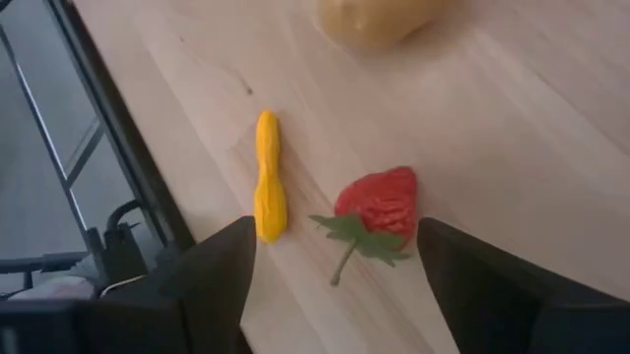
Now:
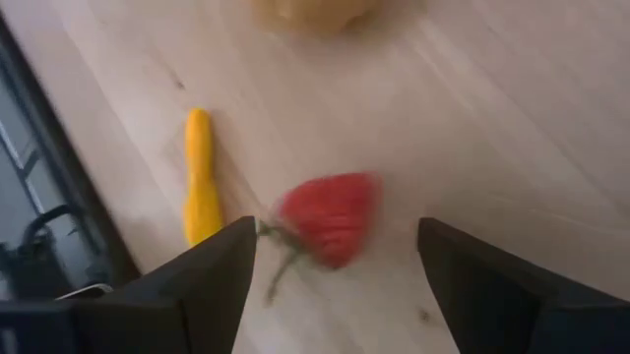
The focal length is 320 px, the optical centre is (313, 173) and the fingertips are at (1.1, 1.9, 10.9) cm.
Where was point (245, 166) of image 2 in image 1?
[309, 162]
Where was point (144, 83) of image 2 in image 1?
[215, 90]
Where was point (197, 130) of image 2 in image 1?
[266, 131]
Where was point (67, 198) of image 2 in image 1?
[139, 193]
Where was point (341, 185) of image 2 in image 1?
[390, 178]
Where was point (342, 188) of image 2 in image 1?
[391, 181]
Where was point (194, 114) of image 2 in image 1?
[264, 117]
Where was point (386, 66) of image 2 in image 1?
[443, 71]
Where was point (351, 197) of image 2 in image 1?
[400, 188]
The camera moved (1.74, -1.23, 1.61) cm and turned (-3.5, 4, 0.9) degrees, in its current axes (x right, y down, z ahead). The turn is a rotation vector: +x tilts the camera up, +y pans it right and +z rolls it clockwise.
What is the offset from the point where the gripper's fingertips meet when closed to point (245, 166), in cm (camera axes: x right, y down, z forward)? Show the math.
Match in image 1: (309, 162)
Lens distortion: small
Without the rotation = (309, 162) rotated by (3.5, -4, -0.9) degrees = (286, 143)
Shift in x = 286 − 245 = 41 px
Pixels from centre = 286 − 313 = -27 px
Depth = (focal length × move right − pixels from centre × move ahead) ÷ shift = (320 × 1.74 − (-27) × 1.61) ÷ 41 = (556.8 − (-43.47)) ÷ 41 = 600.27 ÷ 41 = 14.6 cm
Right of the camera = (x − centre x) × depth ÷ focal length = (245 − 313) × 14.6 ÷ 320 = -3.1 cm
Down from the camera = (y − centre y) × depth ÷ focal length = (166 − 173) × 14.6 ÷ 320 = -0.3 cm
From the fingertips = (right, down, depth) − fingertips = (-3.1, -0.3, 14.6) − (1.1, 1.9, 10.9) = (-4.2, -2.2, 3.7) cm
Between the fingers? no
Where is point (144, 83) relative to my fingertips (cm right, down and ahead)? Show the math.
Match in image 1: (215, 90)
Lens distortion: small
Without the rotation = (215, 90) rotated by (3.5, -4, -0.9) degrees = (186, 68)
Shift in x = 186 − 144 = 42 px
Pixels from centre = 186 − 313 = -127 px
Depth = (focal length × move right − pixels from centre × move ahead) ÷ shift = (320 × 1.74 − (-127) × 1.61) ÷ 42 = (556.8 − (-204.47)) ÷ 42 = 761.27 ÷ 42 = 18.1 cm
Right of the camera ≈ -9.7 cm
Down from the camera ≈ -5.2 cm
From the fingertips = (right, down, depth) − fingertips = (-9.7, -5.2, 18.1) − (1.1, 1.9, 10.9) = (-10.8, -7.1, 7.2) cm
Between the fingers? no
